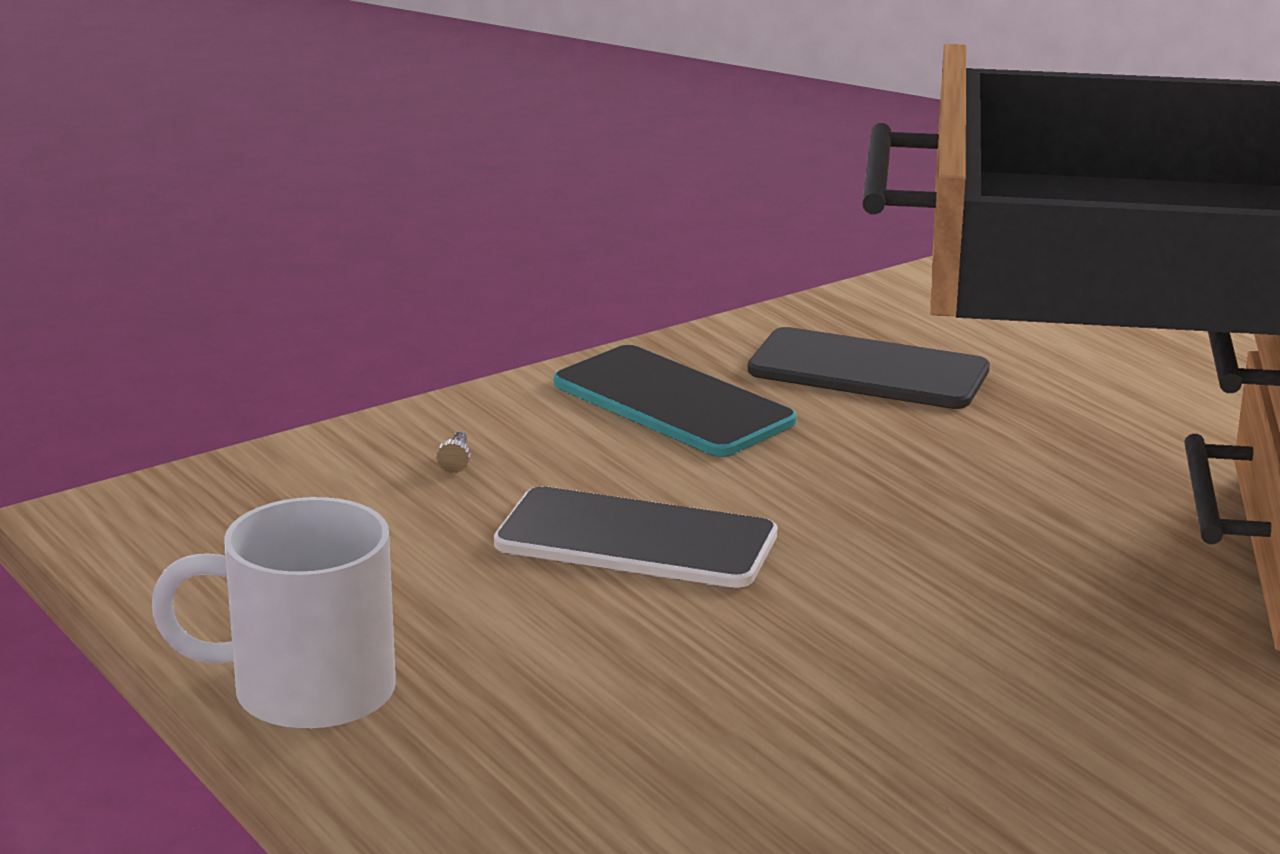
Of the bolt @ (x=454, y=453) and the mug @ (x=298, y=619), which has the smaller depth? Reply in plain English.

The mug is in front.

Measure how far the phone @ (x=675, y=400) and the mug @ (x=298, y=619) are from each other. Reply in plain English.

Best guess: 0.40 m.

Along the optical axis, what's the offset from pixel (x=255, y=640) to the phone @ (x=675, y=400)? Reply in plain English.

The phone @ (x=675, y=400) sits 0.32 m further back.

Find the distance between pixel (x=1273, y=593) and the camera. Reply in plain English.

1.20 m or so.

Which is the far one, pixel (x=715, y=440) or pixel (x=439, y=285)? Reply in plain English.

The farther one is pixel (x=439, y=285).

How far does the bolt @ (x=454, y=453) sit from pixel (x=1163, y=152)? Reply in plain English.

Around 0.43 m, point to point.

